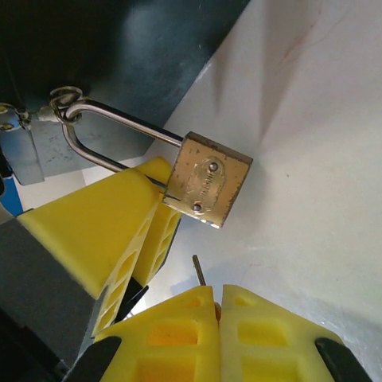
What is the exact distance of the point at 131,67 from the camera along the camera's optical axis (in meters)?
0.110

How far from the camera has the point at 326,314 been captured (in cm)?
10.3

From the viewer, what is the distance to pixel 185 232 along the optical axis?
20.8cm

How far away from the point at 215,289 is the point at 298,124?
0.408ft

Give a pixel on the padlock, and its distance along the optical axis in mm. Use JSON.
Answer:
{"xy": [207, 188], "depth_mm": 111}

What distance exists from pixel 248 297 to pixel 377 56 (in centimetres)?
6.5

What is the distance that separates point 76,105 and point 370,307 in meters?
0.116

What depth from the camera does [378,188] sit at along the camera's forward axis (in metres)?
0.073

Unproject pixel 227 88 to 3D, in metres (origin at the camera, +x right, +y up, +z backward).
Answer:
(0.014, 0.040, -0.120)

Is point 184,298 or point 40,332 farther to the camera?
point 40,332

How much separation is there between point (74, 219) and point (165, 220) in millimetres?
45

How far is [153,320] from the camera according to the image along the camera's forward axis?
0.071 m

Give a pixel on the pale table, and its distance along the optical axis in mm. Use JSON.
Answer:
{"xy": [358, 199], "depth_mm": 79}

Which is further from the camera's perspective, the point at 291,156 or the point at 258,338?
the point at 291,156

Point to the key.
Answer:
(197, 269)

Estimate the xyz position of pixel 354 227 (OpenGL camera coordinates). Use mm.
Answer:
(45, -10, -83)

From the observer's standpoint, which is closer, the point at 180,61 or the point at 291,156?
the point at 291,156

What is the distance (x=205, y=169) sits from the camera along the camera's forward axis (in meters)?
0.109

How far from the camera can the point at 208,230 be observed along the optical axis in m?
0.173

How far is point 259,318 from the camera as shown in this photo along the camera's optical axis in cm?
7.0
